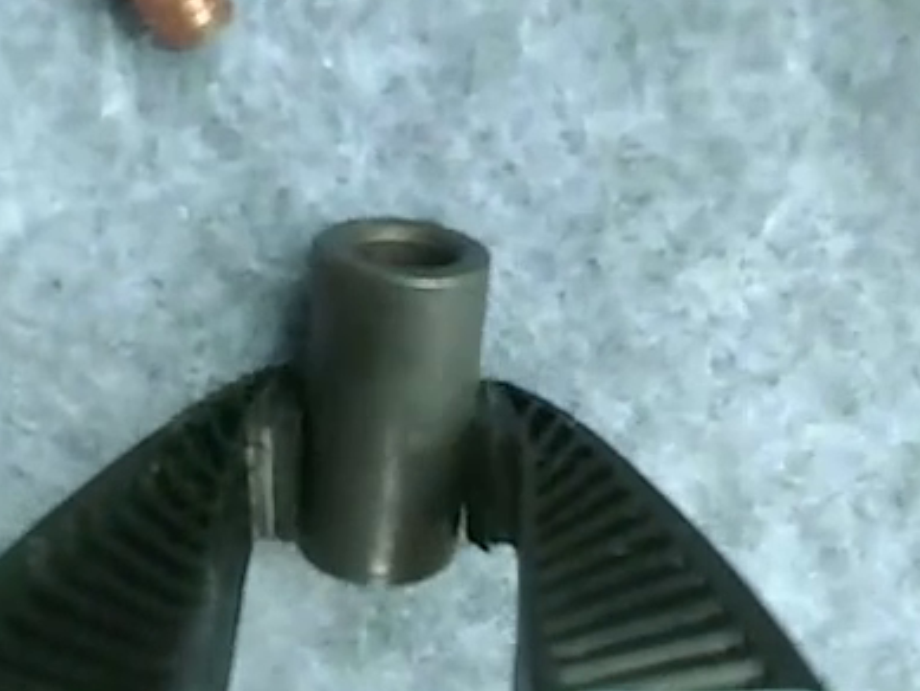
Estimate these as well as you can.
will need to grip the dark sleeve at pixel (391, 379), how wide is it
Approx. 18 millimeters.
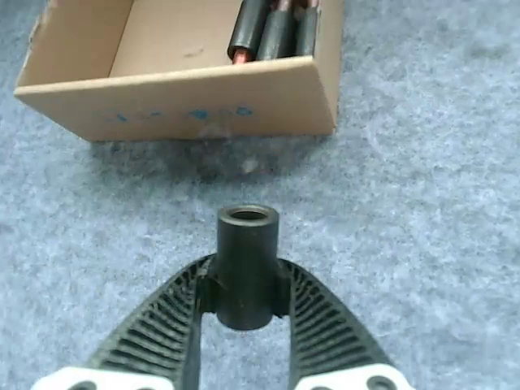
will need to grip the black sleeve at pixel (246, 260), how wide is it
Approx. 21 millimeters.
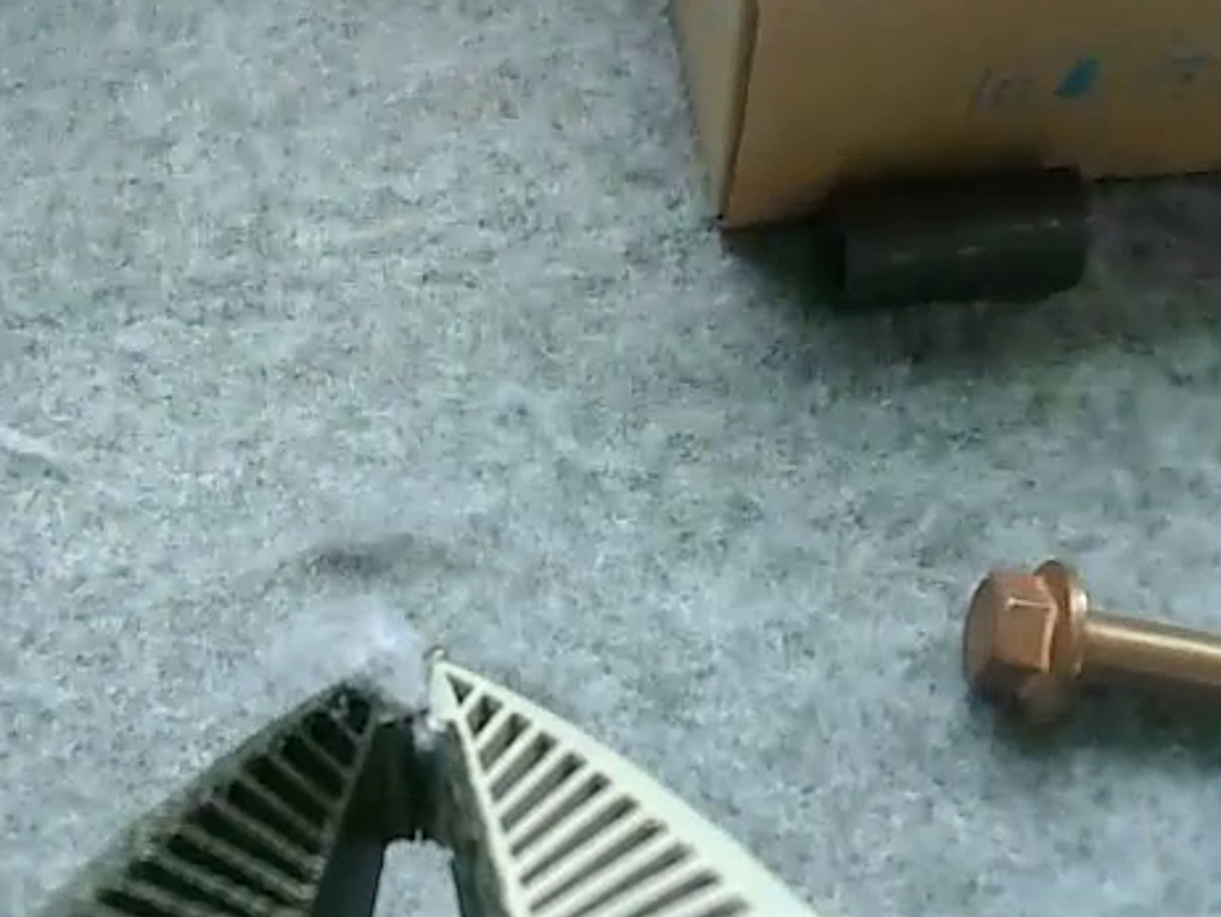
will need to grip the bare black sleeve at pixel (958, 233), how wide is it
Approx. 18 millimeters.
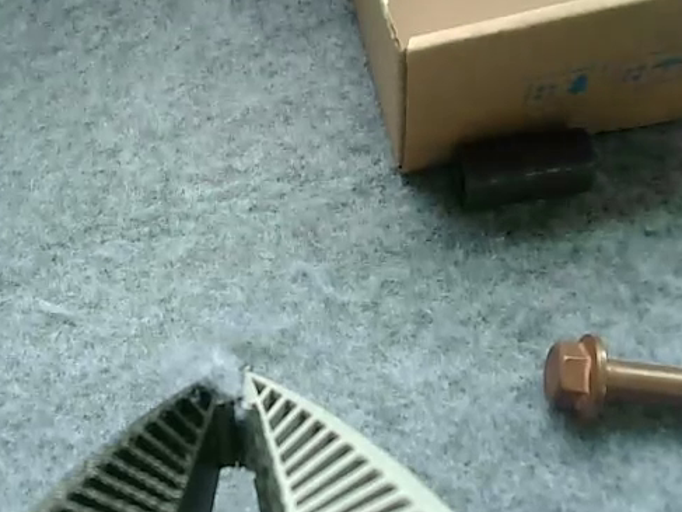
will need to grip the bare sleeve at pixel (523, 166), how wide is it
Approx. 18 millimeters.
